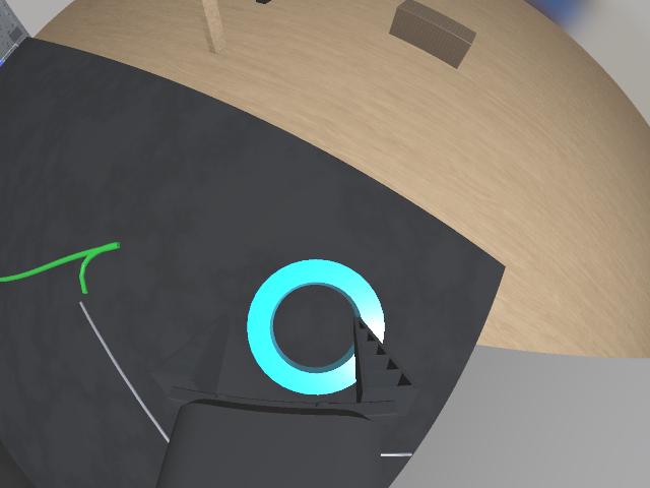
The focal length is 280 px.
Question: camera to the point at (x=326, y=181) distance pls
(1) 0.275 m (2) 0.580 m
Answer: 1

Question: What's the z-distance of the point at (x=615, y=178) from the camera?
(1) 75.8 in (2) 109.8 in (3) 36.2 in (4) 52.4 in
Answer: 4

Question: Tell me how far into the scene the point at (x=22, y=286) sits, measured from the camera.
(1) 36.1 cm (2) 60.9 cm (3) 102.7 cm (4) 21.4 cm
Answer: 4

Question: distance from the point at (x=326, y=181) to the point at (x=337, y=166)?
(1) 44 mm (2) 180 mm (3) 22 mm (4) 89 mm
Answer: 3

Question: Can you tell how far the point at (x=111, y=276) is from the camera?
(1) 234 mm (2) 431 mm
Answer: 1

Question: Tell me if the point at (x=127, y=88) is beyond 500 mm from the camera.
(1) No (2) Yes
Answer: 1

